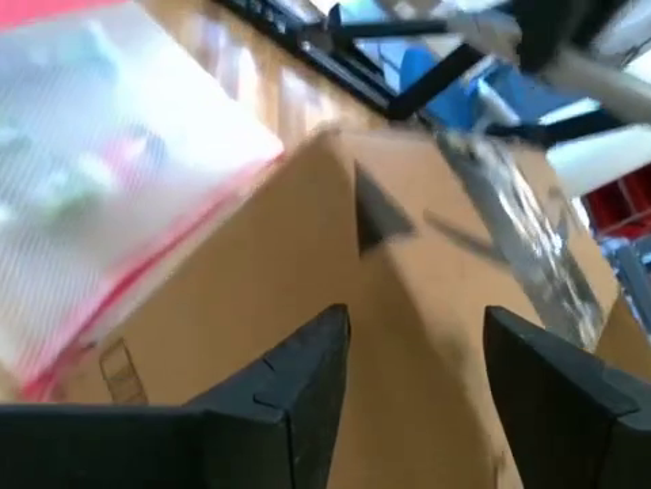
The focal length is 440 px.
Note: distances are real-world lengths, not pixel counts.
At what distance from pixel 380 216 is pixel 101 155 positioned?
0.30 m

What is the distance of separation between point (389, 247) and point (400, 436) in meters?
0.05

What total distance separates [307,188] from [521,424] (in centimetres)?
8.1

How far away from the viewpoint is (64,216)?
12.10 inches

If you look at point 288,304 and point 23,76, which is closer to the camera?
point 288,304

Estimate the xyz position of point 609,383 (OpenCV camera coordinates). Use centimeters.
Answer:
(4.2, 2.0, 6.0)

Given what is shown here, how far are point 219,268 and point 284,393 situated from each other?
9.4cm

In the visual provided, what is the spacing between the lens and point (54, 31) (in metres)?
0.37

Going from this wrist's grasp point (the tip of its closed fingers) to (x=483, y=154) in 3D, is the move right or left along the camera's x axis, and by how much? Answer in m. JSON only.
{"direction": "right", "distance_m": 0.045}

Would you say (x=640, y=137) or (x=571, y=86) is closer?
(x=571, y=86)

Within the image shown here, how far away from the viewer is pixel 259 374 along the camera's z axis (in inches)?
2.72

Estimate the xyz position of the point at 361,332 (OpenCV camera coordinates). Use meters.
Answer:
(0.010, 0.024, 0.119)

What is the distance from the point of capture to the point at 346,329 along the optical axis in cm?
9.6

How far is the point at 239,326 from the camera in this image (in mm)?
147

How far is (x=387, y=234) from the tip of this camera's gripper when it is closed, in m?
0.02

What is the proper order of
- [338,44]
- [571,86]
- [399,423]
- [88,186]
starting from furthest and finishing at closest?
1. [338,44]
2. [88,186]
3. [571,86]
4. [399,423]

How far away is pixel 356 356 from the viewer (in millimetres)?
120

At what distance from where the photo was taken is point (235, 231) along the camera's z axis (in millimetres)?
145

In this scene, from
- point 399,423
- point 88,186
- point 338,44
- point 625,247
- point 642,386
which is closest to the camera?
point 642,386

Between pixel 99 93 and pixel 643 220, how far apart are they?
405.8 cm

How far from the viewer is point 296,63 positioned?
0.65 meters

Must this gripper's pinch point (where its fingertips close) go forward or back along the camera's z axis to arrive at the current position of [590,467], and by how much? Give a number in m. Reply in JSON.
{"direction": "back", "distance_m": 0.053}

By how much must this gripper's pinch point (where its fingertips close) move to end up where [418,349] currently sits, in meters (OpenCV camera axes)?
(0.004, 0.007, 0.001)

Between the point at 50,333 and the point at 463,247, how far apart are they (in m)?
0.27

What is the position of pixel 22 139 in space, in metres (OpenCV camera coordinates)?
(-0.201, -0.070, 0.310)

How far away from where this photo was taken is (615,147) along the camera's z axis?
2822mm
